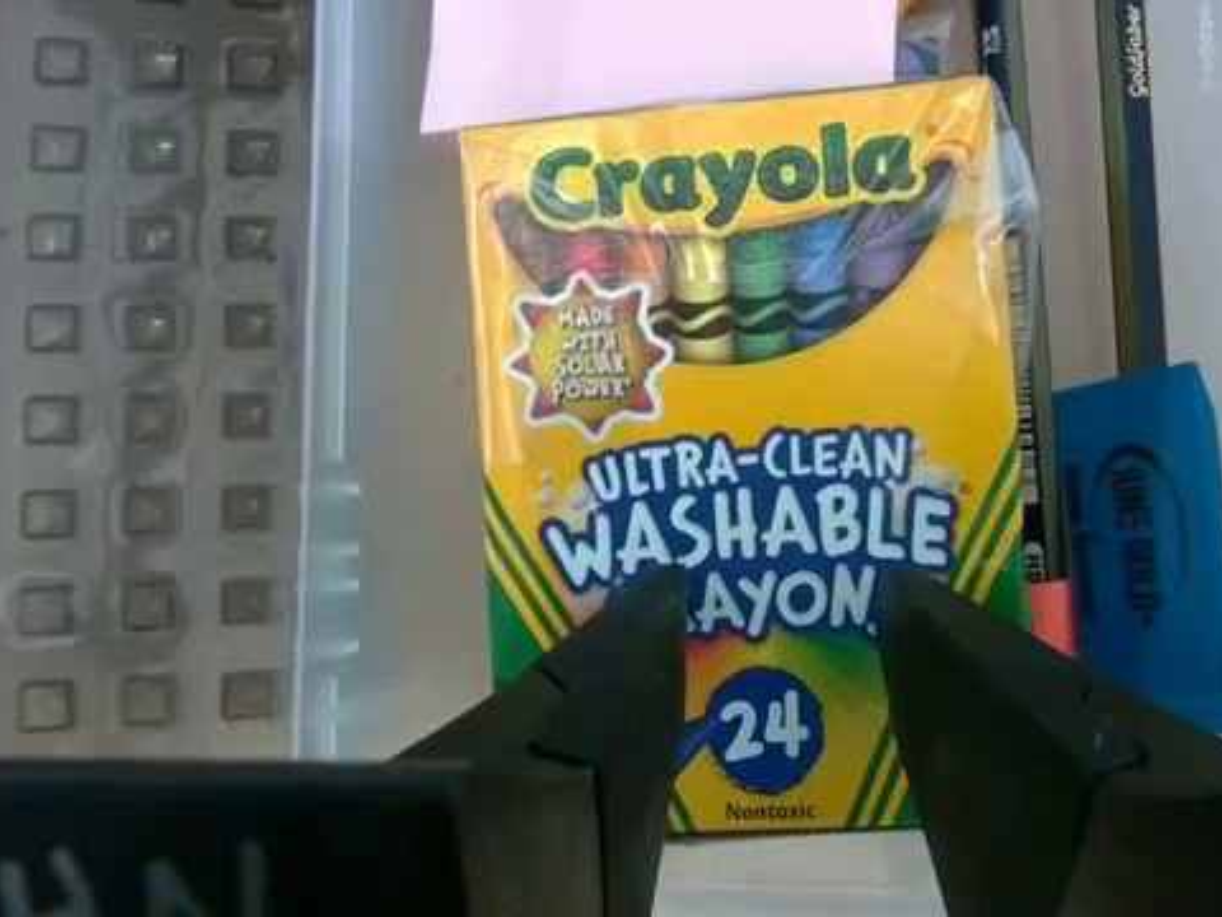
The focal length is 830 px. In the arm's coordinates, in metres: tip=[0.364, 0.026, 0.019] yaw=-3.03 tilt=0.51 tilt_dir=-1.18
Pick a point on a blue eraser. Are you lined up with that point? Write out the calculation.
Blue eraser: pixel (1139, 436)
Where the gripper would land: (789, 610)
Error right in the image ~ 0.050 m
Error up in the image ~ 0.024 m
Image right, in the arm's axes = (cos(yaw), sin(yaw)) = (cos(-3.03), sin(-3.03)) = (-0.994, -0.111)
Image up, in the arm's axes = (-sin(yaw), cos(yaw)) = (0.111, -0.994)
Move = error right * image right + error up * image up = 0.050 * (-0.994, -0.111) + 0.024 * (0.111, -0.994) = (-0.047, -0.029) m
Target = tip + move = (0.364, 0.026) + (-0.047, -0.029) = (0.317, -0.003) m
Distance to move = sqrt((-0.047)**2 + (-0.029)**2) = 0.055 m
Lined up (within 0.02 m)? 0.055 >= 0.02, so no
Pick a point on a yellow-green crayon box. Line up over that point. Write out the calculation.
Yellow-green crayon box: pixel (747, 403)
Where the gripper would land: (789, 610)
Error right in the image ~ -0.003 m
Error up in the image ~ 0.025 m
Image right, in the arm's axes = (cos(yaw), sin(yaw)) = (cos(-3.03), sin(-3.03)) = (-0.994, -0.111)
Image up, in the arm's axes = (-sin(yaw), cos(yaw)) = (0.111, -0.994)
Move = error right * image right + error up * image up = -0.003 * (-0.994, -0.111) + 0.025 * (0.111, -0.994) = (0.006, -0.025) m
Target = tip + move = (0.364, 0.026) + (0.006, -0.025) = (0.370, 0.001) m
Distance to move = sqrt(0.006**2 + (-0.025)**2) = 0.026 m
Already lined up (within 0.02 m)? 0.026 >= 0.02, so no
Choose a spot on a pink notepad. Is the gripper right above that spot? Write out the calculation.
Pink notepad: pixel (533, 59)
Where the gripper would land: (789, 610)
Error right in the image ~ -0.037 m
Error up in the image ~ 0.082 m
Image right, in the arm's axes = (cos(yaw), sin(yaw)) = (cos(-3.03), sin(-3.03)) = (-0.994, -0.111)
Image up, in the arm's axes = (-sin(yaw), cos(yaw)) = (0.111, -0.994)
Move = error right * image right + error up * image up = -0.037 * (-0.994, -0.111) + 0.082 * (0.111, -0.994) = (0.046, -0.077) m
Target = tip + move = (0.364, 0.026) + (0.046, -0.077) = (0.410, -0.051) m
Distance to move = sqrt(0.046**2 + (-0.077)**2) = 0.090 m
Lined up (within 0.02 m)? 0.090 >= 0.02, so no
